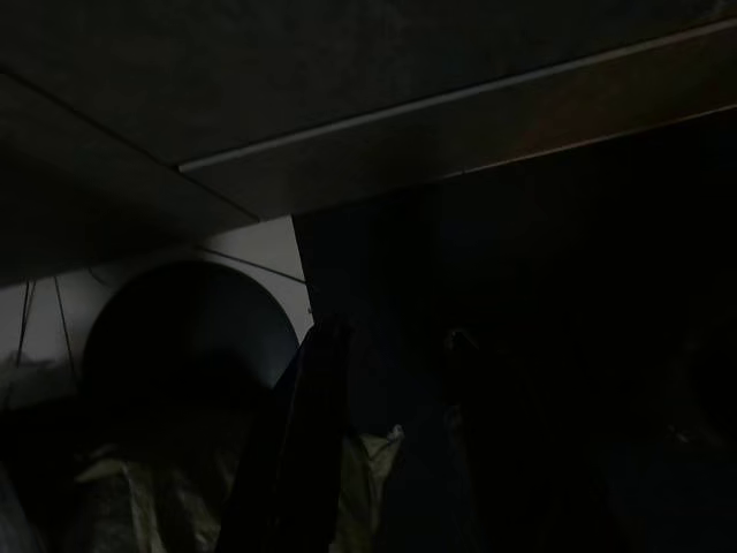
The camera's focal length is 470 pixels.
Prompt: I want to know how far point (363, 17) is from the camera.
A) 1.034 m B) 0.101 m C) 0.477 m D) 0.220 m
Response: D)

Prompt: How far from the camera would you say point (479, 28) is?
A) 0.257 m B) 1.236 m C) 0.564 m
Response: A)

Prompt: Length of the straight line joining point (622, 133) and point (75, 27)?
A) 0.941 m B) 0.658 m
Response: B)

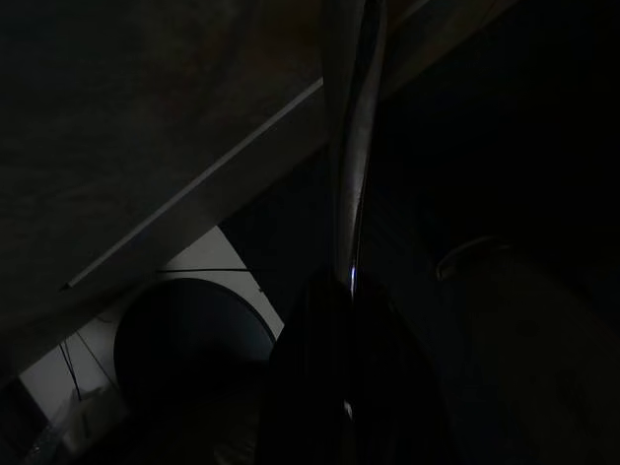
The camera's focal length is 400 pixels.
Prompt: I want to know how far point (90, 367) is from the camera.
A) 0.358 m B) 0.777 m C) 1.687 m D) 0.165 m
Response: B)

Prompt: How far from the camera would you say point (91, 263) is?
A) 0.348 m B) 0.741 m
Response: A)

Prompt: Length of the straight line joining point (91, 263) and point (90, 367)?
A) 0.195 m B) 0.388 m C) 0.548 m D) 0.275 m
Response: C)

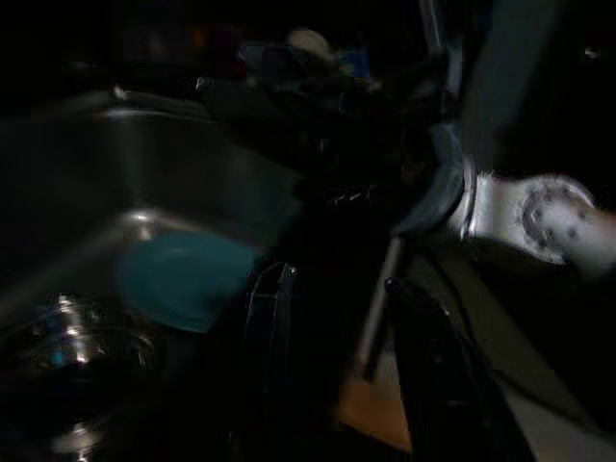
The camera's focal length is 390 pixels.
Prompt: I want to know how far point (574, 198) is from the camera.
A) 0.107 m B) 0.051 m C) 0.225 m D) 0.470 m
Response: C)

Prompt: How far from the camera would you say point (157, 220) is?
A) 0.595 m B) 0.395 m C) 0.174 m D) 0.262 m
Response: A)

Prompt: Length of the straight line joining point (574, 198) and point (568, 214)?
Response: 0.011 m.

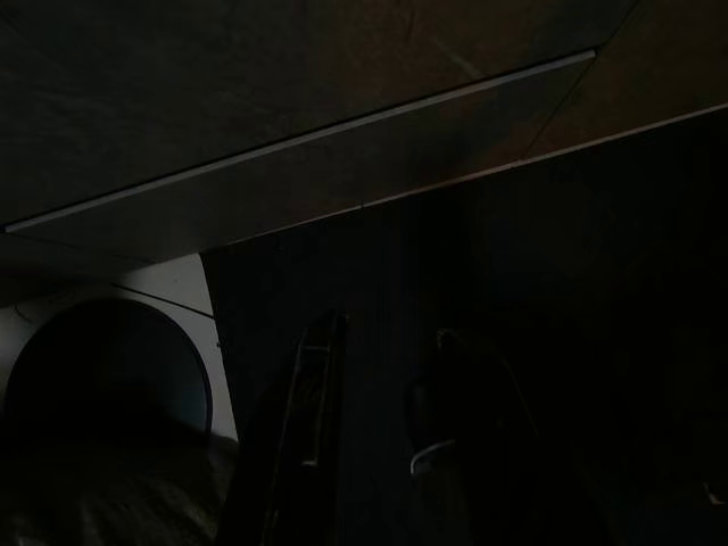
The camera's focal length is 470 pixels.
Prompt: I want to know how far point (255, 120) is from the camera.
A) 0.307 m B) 0.437 m
Response: A)

Prompt: How far from the camera would you say point (197, 455) is?
A) 0.614 m B) 1.218 m
Response: A)

Prompt: Length of the straight line joining point (133, 163) and point (197, 455)?
A) 0.444 m B) 0.746 m
Response: A)

